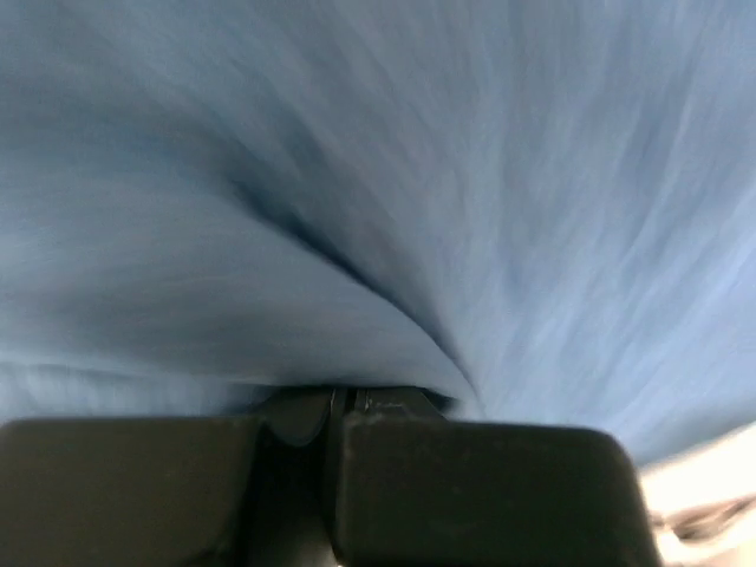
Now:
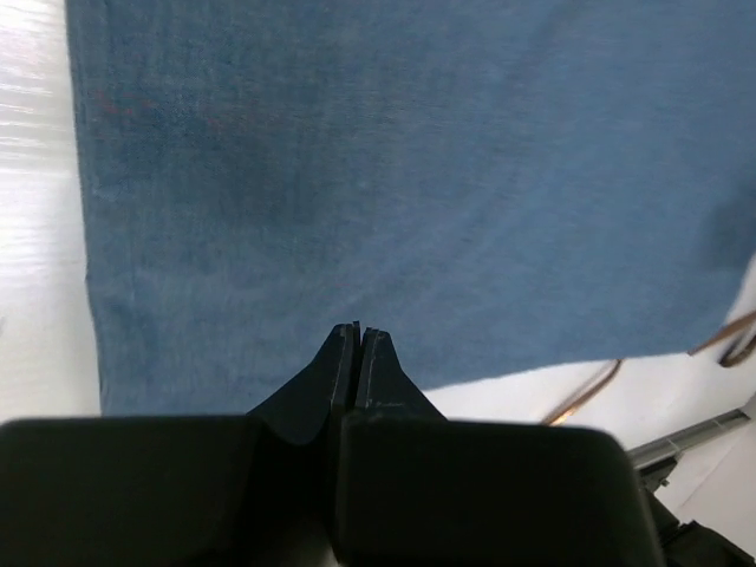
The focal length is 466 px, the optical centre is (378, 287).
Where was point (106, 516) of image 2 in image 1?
on the gripper
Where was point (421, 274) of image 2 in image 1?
hidden
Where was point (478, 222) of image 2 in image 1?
hidden
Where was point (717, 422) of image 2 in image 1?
out of view
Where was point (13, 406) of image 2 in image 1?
out of view
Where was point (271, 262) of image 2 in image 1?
hidden
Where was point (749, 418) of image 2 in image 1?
out of view
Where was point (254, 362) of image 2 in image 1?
hidden
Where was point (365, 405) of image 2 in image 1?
on the gripper
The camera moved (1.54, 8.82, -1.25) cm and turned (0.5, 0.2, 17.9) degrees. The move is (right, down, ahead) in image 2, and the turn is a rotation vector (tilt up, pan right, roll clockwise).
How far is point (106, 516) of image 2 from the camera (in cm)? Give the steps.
In image 1: it moves with the camera, so can't triangulate
Depth ≈ 3.0 cm
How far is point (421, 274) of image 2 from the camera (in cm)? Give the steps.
In image 1: hidden, so can't triangulate
Depth ≈ 23.0 cm
